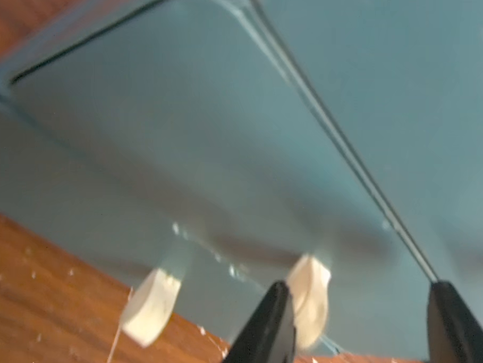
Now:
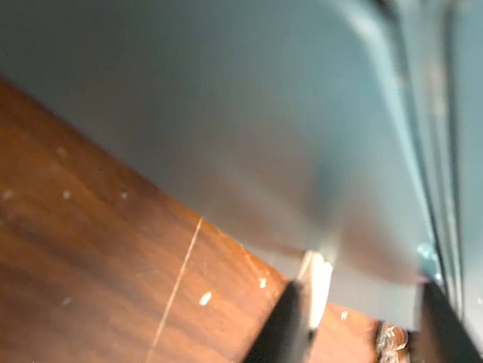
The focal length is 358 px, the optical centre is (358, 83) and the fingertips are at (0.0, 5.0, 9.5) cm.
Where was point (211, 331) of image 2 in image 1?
out of view
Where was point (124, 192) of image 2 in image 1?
[71, 270]
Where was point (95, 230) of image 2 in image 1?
[54, 294]
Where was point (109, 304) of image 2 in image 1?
[68, 340]
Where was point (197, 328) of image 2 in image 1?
[142, 362]
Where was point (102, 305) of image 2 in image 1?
[63, 341]
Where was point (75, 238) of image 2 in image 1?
[43, 300]
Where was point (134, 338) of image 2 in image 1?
out of view
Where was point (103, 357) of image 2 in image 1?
out of view
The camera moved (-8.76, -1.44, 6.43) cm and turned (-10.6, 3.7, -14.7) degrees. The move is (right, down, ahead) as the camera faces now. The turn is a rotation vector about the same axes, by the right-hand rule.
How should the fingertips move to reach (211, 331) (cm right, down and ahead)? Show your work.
Same point in image 1: out of view, so can't triangulate
Depth ≈ 12.5 cm
Right of the camera ≈ -5.1 cm
Down from the camera ≈ 8.1 cm
From the fingertips = (right, down, depth) - fingertips = (-5.1, 8.1, 12.5) - (0.0, 5.0, 9.5) = (-5.1, 3.1, 3.0) cm
Would the fingertips close on that exact spot? no
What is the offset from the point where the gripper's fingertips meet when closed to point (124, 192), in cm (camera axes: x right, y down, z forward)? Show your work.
Same point in image 1: (71, 270)
Lens distortion: small
Without the rotation = (71, 270) rotated by (10.6, -3.7, 14.7) degrees = (19, 122)
Shift in x = 19 - 124 = -105 px
Pixels from centre = 19 - 358 = -339 px
Depth = (focal length · move right - pixels from centre · move ahead) / shift = (358 · (-8.76) - (-339) · 6.43) / (-105) = (-3136.08 - (-2179.77)) / (-105) = -956.31 / (-105) = 9.1 cm
Right of the camera ≈ -6.0 cm
Down from the camera ≈ 2.6 cm
From the fingertips = (right, down, depth) - fingertips = (-6.0, 2.6, 9.1) - (0.0, 5.0, 9.5) = (-6.0, -2.4, -0.4) cm
Would the fingertips close on that exact spot? no
